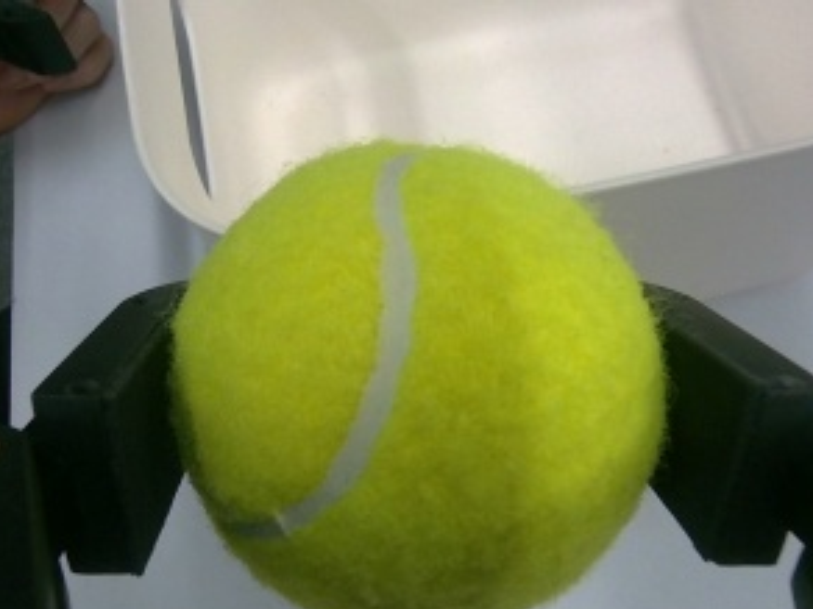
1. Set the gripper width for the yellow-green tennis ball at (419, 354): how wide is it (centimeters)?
6.4 centimeters
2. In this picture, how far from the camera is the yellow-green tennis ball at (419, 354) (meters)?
0.067 meters
